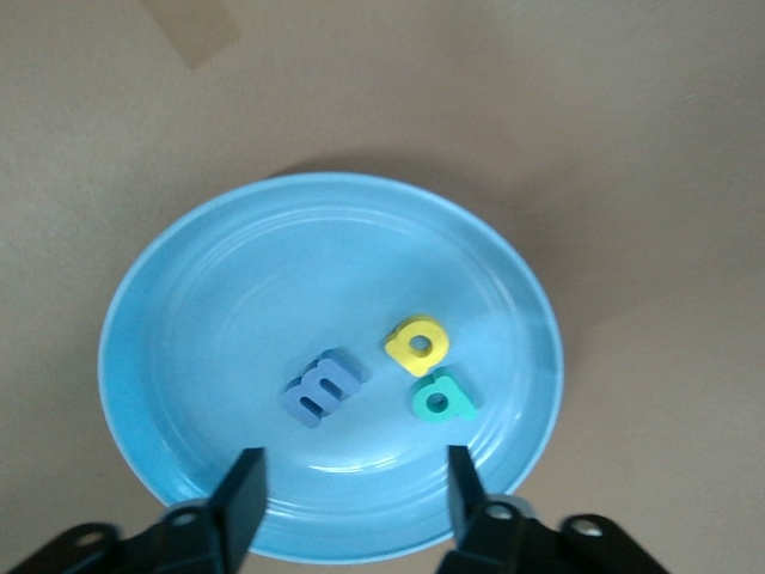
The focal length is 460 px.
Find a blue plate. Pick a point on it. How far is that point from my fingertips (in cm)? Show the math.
Where the fingertips would meet: pixel (357, 467), depth ≈ 16.4 cm
Blue plate: pixel (293, 268), depth ≈ 19.5 cm
Ahead = object depth - fingertip depth = 19.5 - 16.4 = 3.1 cm
Right of the fingertips ≈ -2.9 cm
Down from the fingertips ≈ -7.2 cm
Straight-line distance = √(ahead² + right² + down²) = √(3.1² + (-2.9)² + (-7.2)²) = 8.4 cm
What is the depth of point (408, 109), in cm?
17.9
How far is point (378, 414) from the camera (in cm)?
22.7
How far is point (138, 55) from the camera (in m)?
0.167
